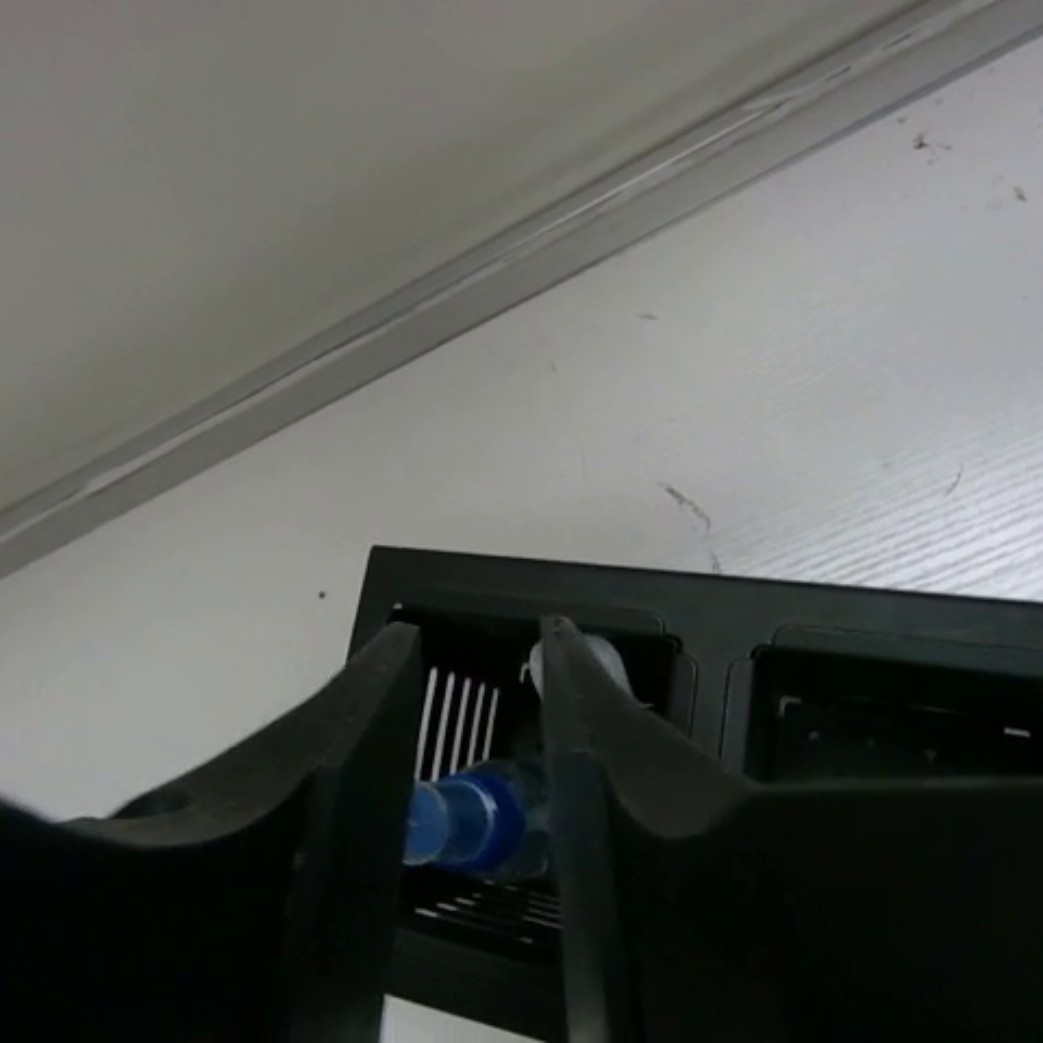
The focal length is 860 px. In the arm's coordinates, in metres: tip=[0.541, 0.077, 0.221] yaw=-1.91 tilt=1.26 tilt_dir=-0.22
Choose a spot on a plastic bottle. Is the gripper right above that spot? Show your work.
Plastic bottle: at (468, 822)
Going straight down, the gripper lands at: (674, 753)
Offset right in the picture ≈ -0.022 m
Offset up in the picture ≈ -0.028 m
Picture right, in the arm's axes = (cos(yaw), sin(yaw)) = (cos(-1.91), sin(-1.91)) = (-0.333, -0.943)
Picture up, in the arm's axes = (-sin(yaw), cos(yaw)) = (0.943, -0.333)
Move = offset right × picture right + offset up × picture up = -0.022 × (-0.333, -0.943) + (-0.028) × (0.943, -0.333) = (-0.019, 0.030) m
Target = tip + move = (0.541, 0.077) + (-0.019, 0.030) = (0.522, 0.107) m
Length of the move = √((-0.019)² + 0.030²) = 0.036 m
Lined up (within 0.02 m)? 0.036 ≥ 0.02, so no
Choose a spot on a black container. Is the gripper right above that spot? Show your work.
Black container: at (898, 620)
Going straight down, the gripper lands at: (674, 753)
Offset right in the picture ≈ 0.072 m
Offset up in the picture ≈ 0.010 m
Picture right, in the arm's axes = (cos(yaw), sin(yaw)) = (cos(-1.91), sin(-1.91)) = (-0.333, -0.943)
Picture up, in the arm's axes = (-sin(yaw), cos(yaw)) = (0.943, -0.333)
Move = offset right × picture right + offset up × picture up = 0.072 × (-0.333, -0.943) + 0.010 × (0.943, -0.333) = (-0.015, -0.071) m
Target = tip + move = (0.541, 0.077) + (-0.015, -0.071) = (0.526, 0.006) m
Length of the move = √((-0.015)² + (-0.071)²) = 0.073 m
Lined up (within 0.02 m)? 0.073 ≥ 0.02, so no
